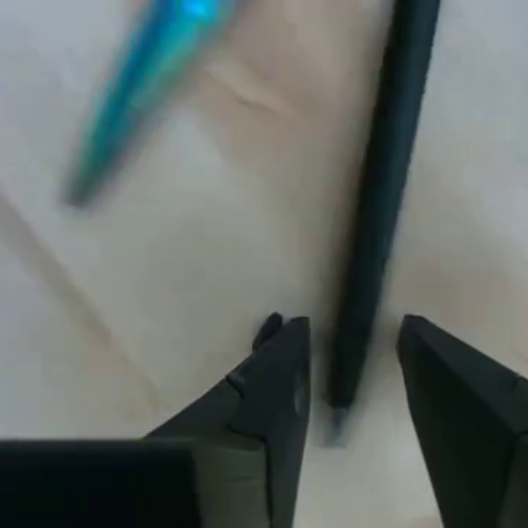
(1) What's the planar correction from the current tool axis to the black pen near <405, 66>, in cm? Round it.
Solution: 1 cm right and 6 cm up.
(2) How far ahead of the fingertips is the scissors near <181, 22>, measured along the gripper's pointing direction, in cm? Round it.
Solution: ~1 cm.
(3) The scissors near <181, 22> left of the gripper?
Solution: Yes.
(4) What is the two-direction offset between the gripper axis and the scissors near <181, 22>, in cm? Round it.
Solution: 4 cm left and 7 cm up.
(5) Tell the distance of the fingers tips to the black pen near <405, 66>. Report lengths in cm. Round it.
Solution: ~6 cm.
